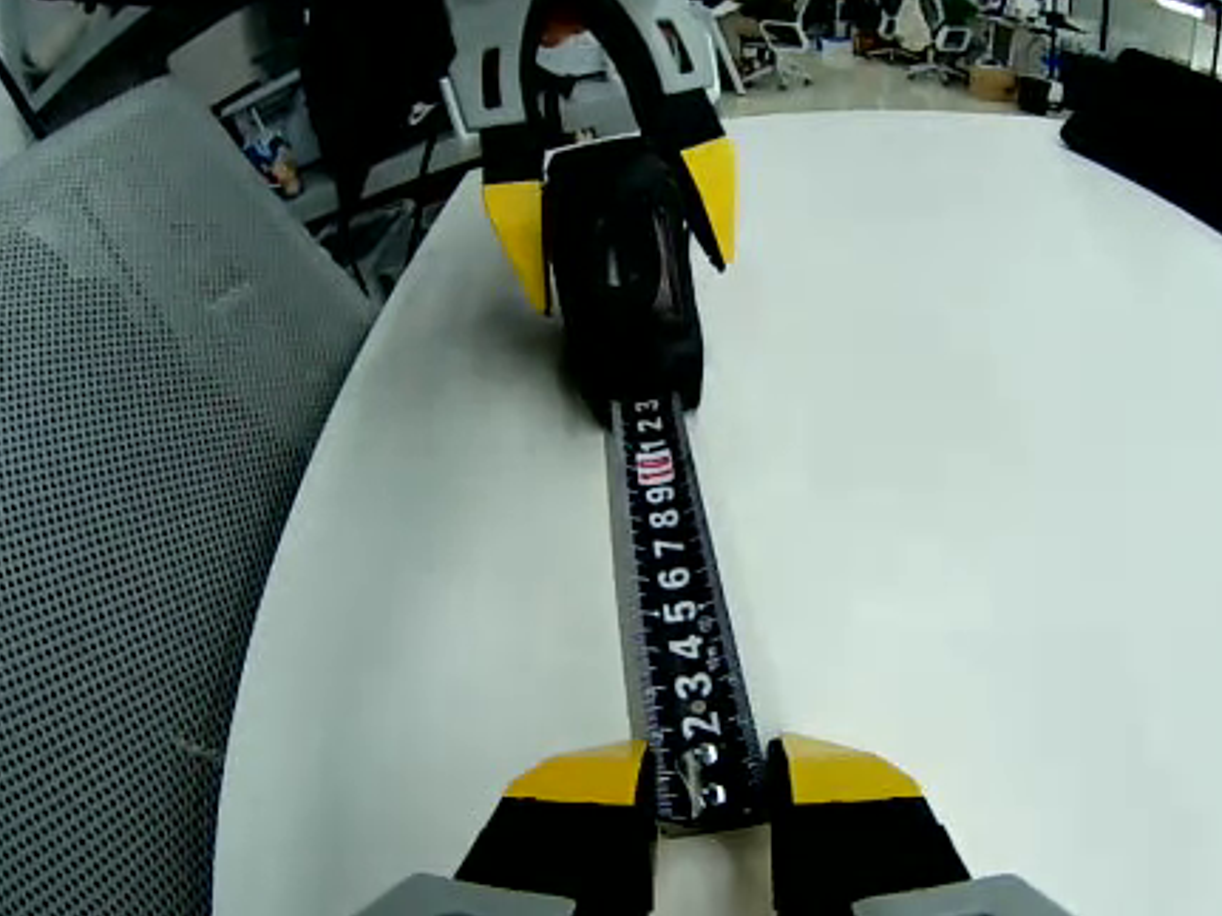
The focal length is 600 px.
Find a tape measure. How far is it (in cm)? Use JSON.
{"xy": [687, 684], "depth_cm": 13.2}
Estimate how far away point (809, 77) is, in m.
3.589
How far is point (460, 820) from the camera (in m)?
0.117
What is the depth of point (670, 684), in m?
0.132
